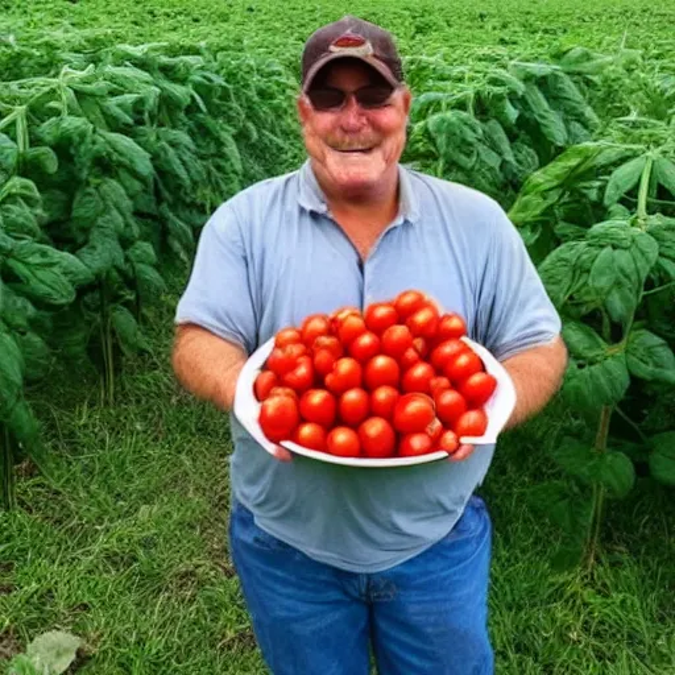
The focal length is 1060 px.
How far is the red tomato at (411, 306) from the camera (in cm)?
186.3
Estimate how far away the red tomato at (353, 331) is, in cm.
183.0
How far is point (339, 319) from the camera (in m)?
1.865
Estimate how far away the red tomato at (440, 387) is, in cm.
181.2
